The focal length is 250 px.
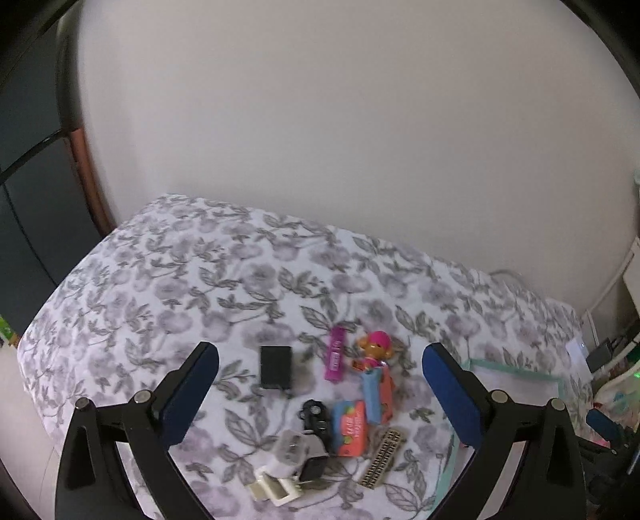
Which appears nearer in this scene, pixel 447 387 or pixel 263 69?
pixel 447 387

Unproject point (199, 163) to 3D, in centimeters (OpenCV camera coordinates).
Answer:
(-33.7, -31.5, 58.4)

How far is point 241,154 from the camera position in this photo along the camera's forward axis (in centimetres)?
52.6

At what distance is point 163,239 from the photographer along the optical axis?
490 millimetres

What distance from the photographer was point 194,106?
468mm

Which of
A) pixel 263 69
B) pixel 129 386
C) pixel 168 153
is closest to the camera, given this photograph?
pixel 129 386

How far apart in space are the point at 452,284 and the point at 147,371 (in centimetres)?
54.6

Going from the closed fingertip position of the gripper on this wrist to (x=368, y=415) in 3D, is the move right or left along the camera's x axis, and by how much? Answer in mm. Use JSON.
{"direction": "right", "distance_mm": 56}

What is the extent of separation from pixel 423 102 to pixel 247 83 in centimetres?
36.7

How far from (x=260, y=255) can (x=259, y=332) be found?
170 mm

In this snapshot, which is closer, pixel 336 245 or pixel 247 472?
pixel 247 472

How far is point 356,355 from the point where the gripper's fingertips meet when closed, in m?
0.22

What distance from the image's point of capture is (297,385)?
0.966 ft

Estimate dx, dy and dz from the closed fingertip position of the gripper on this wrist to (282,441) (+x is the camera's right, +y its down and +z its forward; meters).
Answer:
(-0.034, 0.121, 0.062)

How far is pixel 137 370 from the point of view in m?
0.28

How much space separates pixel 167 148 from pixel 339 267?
651mm

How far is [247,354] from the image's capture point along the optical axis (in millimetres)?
321

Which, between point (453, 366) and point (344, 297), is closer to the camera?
point (453, 366)

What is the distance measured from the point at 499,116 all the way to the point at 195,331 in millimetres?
629

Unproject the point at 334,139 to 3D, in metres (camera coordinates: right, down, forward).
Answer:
(0.030, -0.269, 0.432)

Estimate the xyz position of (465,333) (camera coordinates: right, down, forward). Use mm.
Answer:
(243, 97, 350)

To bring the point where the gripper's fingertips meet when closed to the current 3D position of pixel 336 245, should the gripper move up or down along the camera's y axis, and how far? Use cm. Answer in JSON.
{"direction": "up", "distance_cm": 9.5}

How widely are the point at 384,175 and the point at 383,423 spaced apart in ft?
1.39

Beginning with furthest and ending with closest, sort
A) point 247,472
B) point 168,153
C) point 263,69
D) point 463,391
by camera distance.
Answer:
point 168,153 > point 263,69 > point 247,472 > point 463,391

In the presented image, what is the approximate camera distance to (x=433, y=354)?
0.10m

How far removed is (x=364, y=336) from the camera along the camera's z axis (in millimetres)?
318

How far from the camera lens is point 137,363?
11.21 inches
